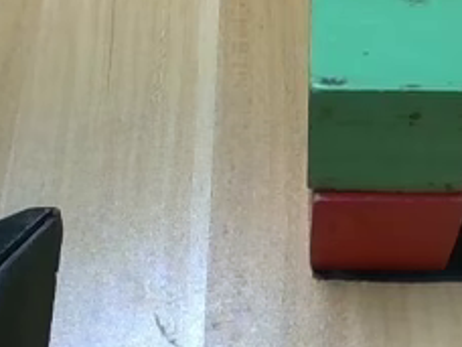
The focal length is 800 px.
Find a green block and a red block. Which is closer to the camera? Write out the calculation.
Green block: pixel (402, 67), depth: about 17.4 cm
Red block: pixel (361, 230), depth: about 21.6 cm
Compare the depths: 17.4 < 21.6
Closer: green block
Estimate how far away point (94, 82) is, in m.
0.28
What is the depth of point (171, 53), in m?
0.29
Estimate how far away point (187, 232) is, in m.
0.25
